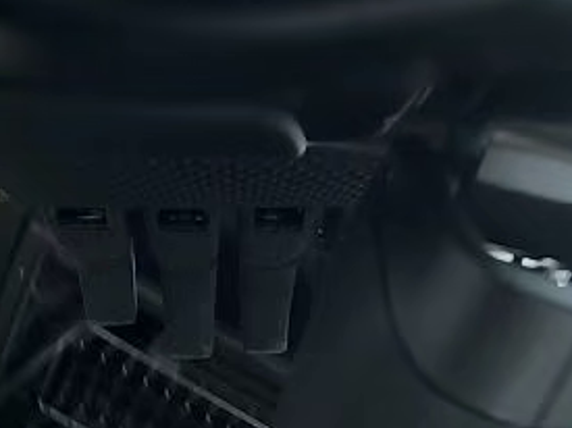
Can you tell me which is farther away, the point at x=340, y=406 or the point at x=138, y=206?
The point at x=138, y=206.
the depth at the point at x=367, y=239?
6.5cm.
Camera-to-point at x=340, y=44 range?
5.3cm.
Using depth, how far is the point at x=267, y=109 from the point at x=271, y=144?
0.5cm.
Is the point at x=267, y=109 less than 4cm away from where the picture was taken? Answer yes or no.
No.
